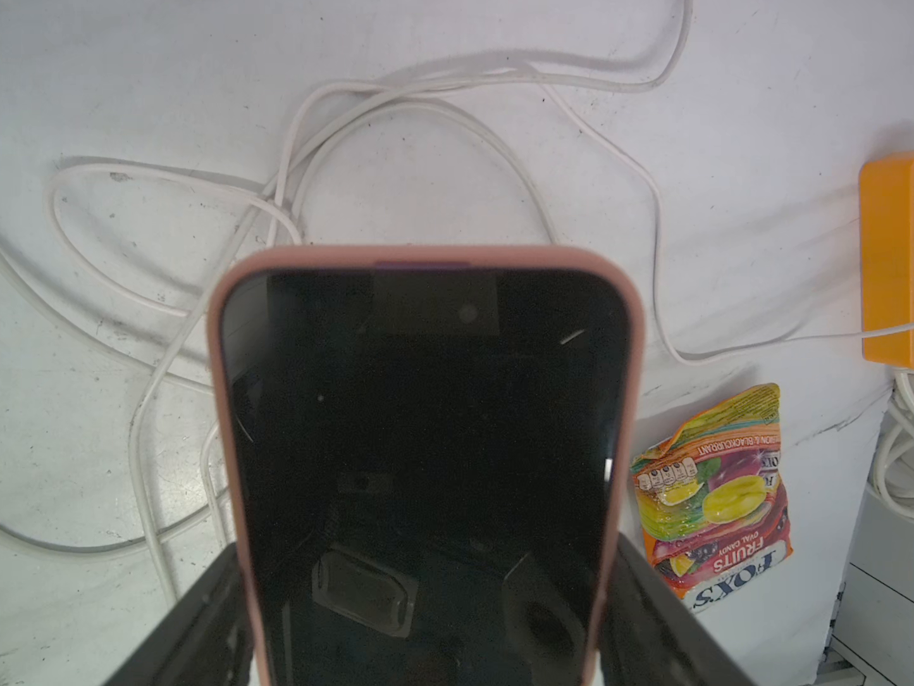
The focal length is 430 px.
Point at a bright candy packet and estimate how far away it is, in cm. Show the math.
Position in the image: (709, 485)
Edge pixels: (701, 413), (734, 591)
Apparent span = sqrt((734 - 701)**2 + (591 - 413)**2) = 181 px
Physical span ~ 13.4 cm
Distance = focal length * physical span / apparent span = 430 * 13.4 / 181 = 31.8 cm
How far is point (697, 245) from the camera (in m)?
0.299
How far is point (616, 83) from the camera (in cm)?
24.2
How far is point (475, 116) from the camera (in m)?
0.244
